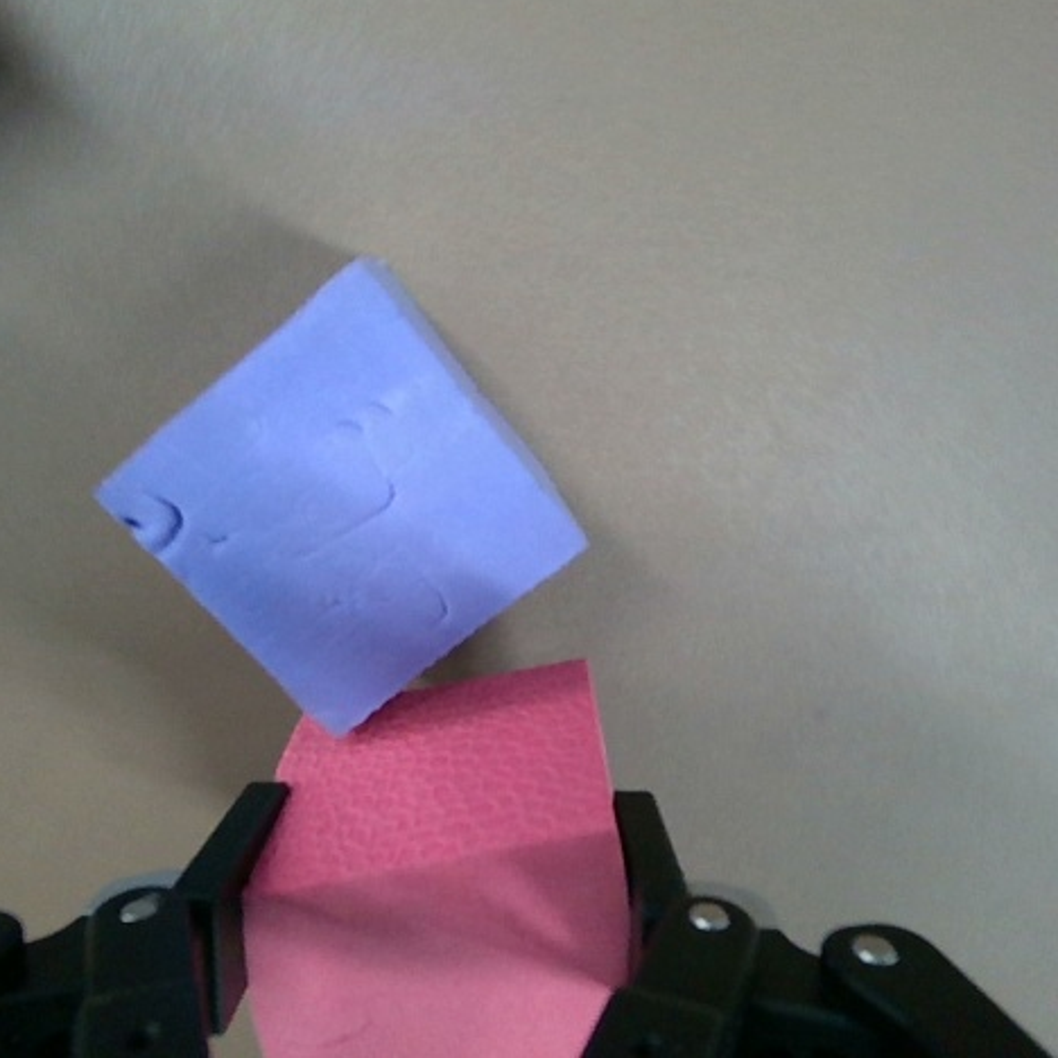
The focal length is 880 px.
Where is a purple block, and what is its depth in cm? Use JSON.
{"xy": [344, 503], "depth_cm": 14.7}
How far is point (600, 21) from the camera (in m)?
0.184
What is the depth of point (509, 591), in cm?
15.2
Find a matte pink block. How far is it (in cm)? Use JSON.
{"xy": [439, 894], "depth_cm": 12.7}
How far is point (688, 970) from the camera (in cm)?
10.1
